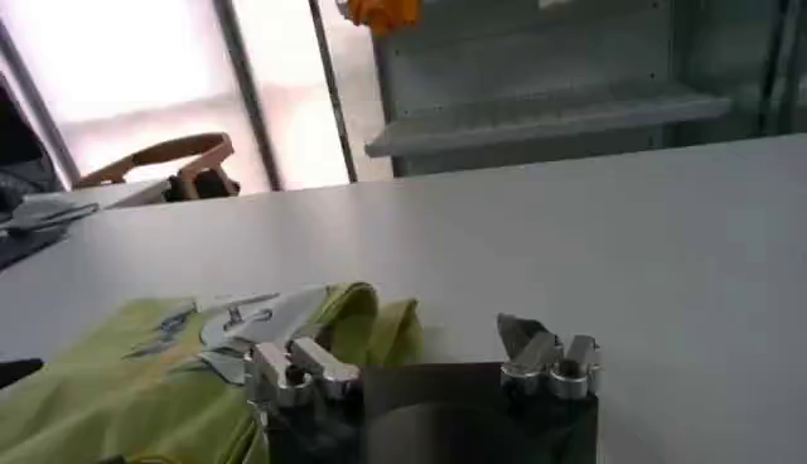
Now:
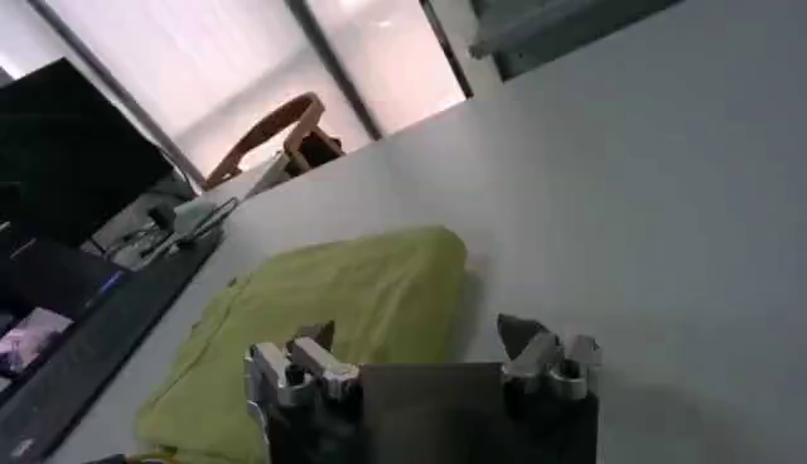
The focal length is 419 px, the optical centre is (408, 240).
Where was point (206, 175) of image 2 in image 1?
[83, 175]
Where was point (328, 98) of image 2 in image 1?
[240, 145]
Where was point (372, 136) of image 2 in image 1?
[272, 187]
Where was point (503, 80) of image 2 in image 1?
[395, 176]
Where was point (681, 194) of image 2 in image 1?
[389, 285]
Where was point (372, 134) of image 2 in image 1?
[273, 185]
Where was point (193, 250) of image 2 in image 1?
[24, 240]
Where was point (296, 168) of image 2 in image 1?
[182, 194]
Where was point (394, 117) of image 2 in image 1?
[297, 181]
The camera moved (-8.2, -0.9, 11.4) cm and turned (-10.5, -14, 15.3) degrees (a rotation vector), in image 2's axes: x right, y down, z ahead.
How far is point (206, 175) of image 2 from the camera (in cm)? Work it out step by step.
In image 1: (83, 175)
Lens distortion: small
With the camera's turn undone = (83, 175) rotated by (10.5, 14, -15.3) degrees = (203, 176)
Parallax in x = 203 - 206 = -3 px, too small to triangulate
Estimated depth ≈ 244.7 cm
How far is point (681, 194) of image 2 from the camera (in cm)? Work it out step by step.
In image 1: (389, 285)
Lens distortion: small
With the camera's turn undone = (389, 285) rotated by (10.5, 14, -15.3) degrees = (494, 198)
Parallax in x = 494 - 681 = -187 px
Pixels from centre = 494 - 408 = 86 px
Depth = (focal length · move right - pixels from centre · move ahead) / parallax = (419 · (-8.2) - 86 · 11.4) / (-187) = (-3435.8 - 980.4) / (-187) = -4416.2 / (-187) = 23.6 cm
